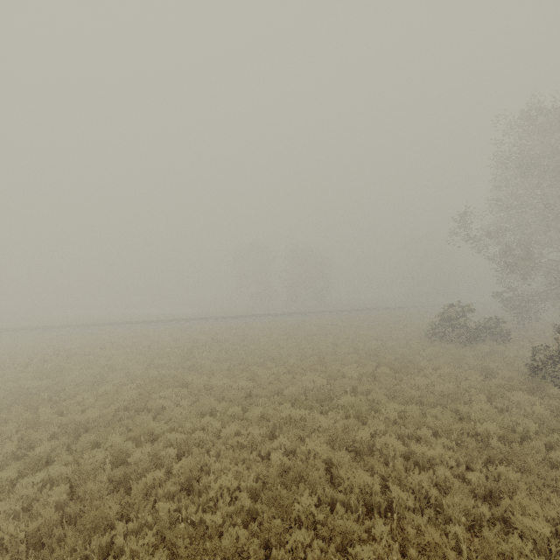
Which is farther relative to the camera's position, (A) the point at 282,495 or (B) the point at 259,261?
(B) the point at 259,261

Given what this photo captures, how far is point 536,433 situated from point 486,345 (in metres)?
12.1

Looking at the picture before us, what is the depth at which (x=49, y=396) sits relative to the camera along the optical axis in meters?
11.5

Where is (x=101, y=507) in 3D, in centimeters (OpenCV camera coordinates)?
(-329, 418, 514)

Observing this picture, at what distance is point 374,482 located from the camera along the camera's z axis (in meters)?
5.67

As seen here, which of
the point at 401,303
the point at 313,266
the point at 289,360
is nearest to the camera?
the point at 289,360

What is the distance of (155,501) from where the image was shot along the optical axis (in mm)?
6074

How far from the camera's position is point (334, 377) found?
13070 mm

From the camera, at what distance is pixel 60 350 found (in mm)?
17375

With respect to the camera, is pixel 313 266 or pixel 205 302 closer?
pixel 313 266

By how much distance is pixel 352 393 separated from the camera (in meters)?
11.3

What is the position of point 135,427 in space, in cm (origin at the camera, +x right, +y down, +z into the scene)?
(-451, 459, 872)

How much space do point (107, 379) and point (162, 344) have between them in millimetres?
7183

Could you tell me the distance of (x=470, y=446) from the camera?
7004 mm

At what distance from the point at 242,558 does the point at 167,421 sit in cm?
559

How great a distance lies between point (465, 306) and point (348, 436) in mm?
16964

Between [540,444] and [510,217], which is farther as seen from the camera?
[510,217]

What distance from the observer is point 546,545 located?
4.49 metres

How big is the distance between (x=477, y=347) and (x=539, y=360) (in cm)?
570

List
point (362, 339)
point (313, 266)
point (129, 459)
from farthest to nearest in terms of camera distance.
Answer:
point (313, 266) > point (362, 339) > point (129, 459)

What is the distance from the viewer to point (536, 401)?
32.5ft

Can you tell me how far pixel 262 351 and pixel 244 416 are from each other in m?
8.91
